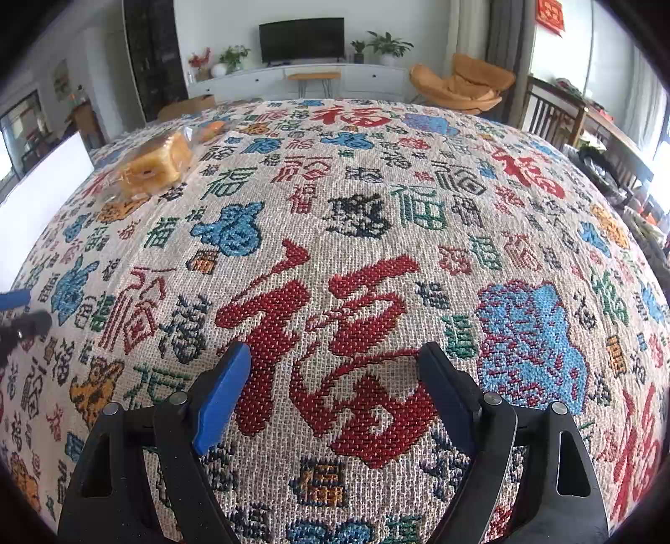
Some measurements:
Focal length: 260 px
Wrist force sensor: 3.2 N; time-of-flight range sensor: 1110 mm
### how far away is the point at (203, 240) from the camera in this shot
(in mm) Number only.
168

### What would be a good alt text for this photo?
A two-fingered gripper reaches over a table covered with a colourful patterned cloth in a bright living room.

### Of the two, the point at (400, 286) and the small orange packet near (212, 130), which is closest to the camera?
point at (400, 286)

### Is the point at (346, 74) more remote from the camera than the point at (423, 355)?
yes

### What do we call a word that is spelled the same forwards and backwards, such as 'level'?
A word that reads the same in both directions is called a palindrome.

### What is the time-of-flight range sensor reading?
1110 mm

### Which sits further from the lens, the point at (117, 310) or the point at (219, 420)?
point at (117, 310)

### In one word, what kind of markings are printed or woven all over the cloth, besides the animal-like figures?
Characters

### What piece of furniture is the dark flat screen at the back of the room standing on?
A long white cabinet

